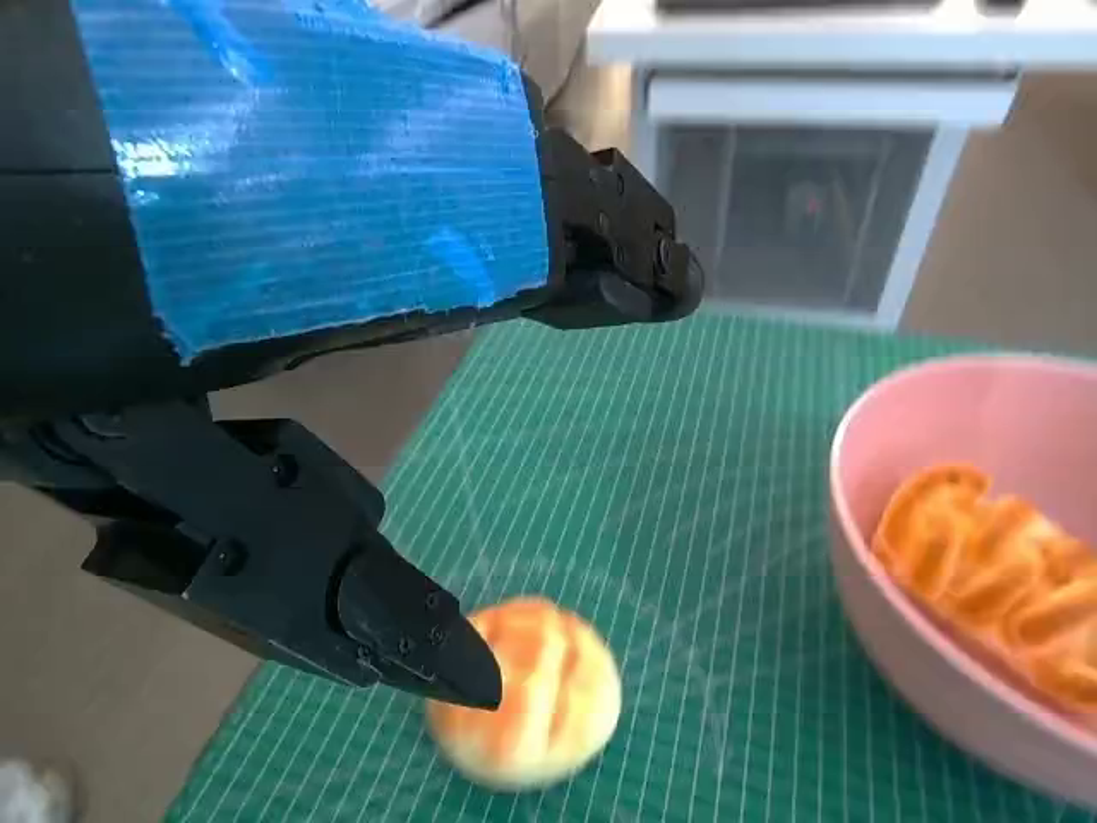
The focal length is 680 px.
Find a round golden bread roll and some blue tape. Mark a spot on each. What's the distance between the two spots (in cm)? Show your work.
Round golden bread roll: pixel (554, 720), depth ≈ 25.6 cm
Blue tape: pixel (326, 158), depth ≈ 6.1 cm
Difference across the image ≈ 14.2 cm
Depth difference = 25.6 - 6.1 = 19.5 cm
Total distance = √(difference across the image² + depth difference²) = √(14.2² + 19.5²) = 24.1 cm
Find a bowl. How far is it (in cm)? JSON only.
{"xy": [1012, 415], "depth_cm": 31.2}
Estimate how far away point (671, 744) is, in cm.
28.3
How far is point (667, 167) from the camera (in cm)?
142.9
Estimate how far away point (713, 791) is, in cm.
26.9
